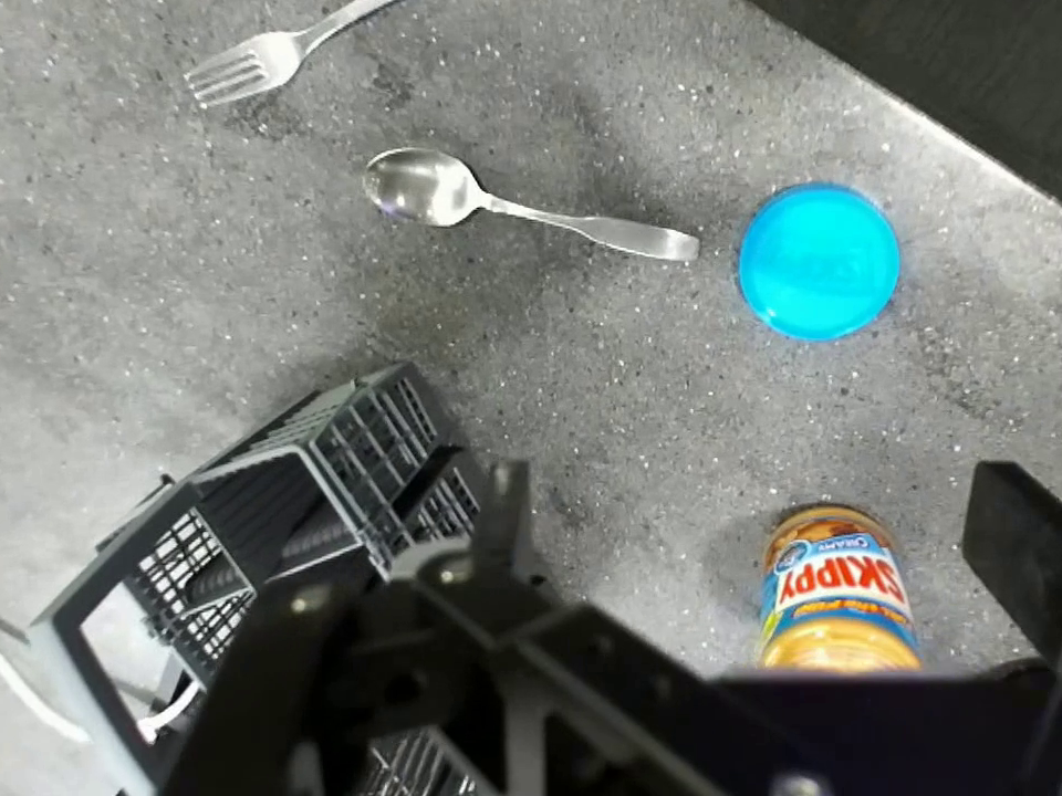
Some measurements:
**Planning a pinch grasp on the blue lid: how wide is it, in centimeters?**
Approximately 7.2 cm

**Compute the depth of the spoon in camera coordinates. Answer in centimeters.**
Approximately 40.2 cm

